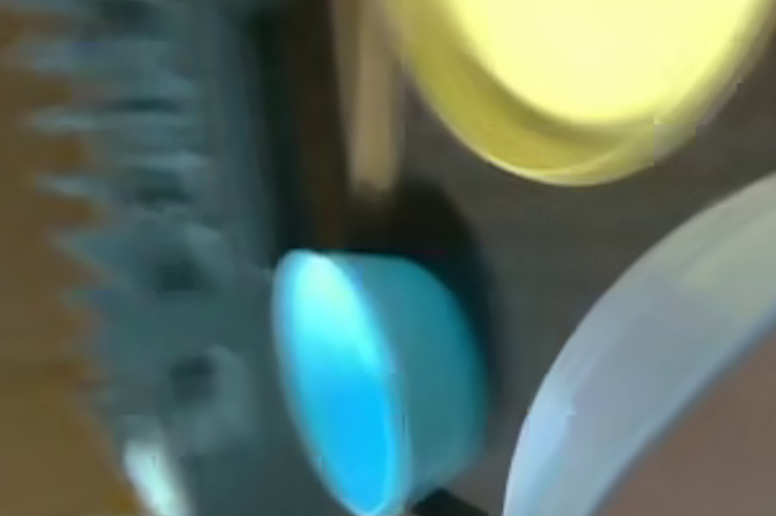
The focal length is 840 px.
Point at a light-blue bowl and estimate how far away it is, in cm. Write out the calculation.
Location: (375, 346)
Opposite edges: (348, 255), (417, 497)
Size in the image = sqrt((417 - 348)**2 + (497 - 255)**2) = 252 px
Physical size ~ 10.3 cm
Depth = focal length * physical size / size in the image = 840 * 10.3 / 252 = 34.3 cm
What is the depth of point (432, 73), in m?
0.300
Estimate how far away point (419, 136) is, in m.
0.359
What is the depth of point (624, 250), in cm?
26.7
